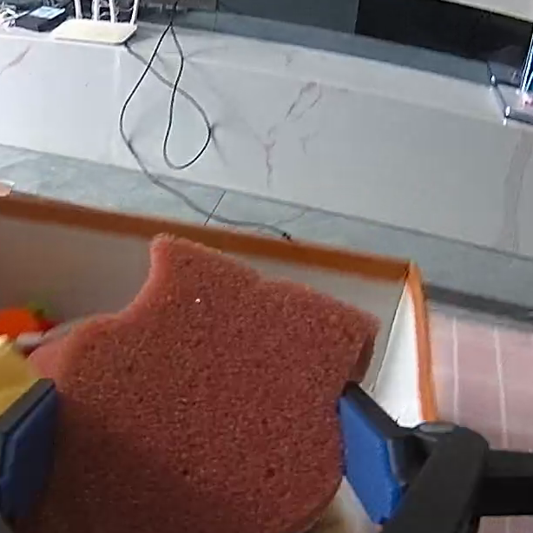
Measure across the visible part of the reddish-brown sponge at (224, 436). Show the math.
Physical size ≈ 5.9 cm
Opposite edges: (57, 395), (341, 465)
Size in pixels = sqrt((341 - 57)^2 + (465 - 395)^2) = 292 px
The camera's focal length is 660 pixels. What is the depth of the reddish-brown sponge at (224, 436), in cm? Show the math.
Depth = focal length * physical size / size in pixels = 660 * 5.9 / 292 = 13.3 cm
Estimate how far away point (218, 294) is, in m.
0.142
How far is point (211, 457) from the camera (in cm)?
12.3
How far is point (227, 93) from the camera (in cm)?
141.7
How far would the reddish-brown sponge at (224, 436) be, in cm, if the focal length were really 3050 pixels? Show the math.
Depth = focal length * physical size / size in pixels = 3050 * 5.9 / 292 = 61.6 cm
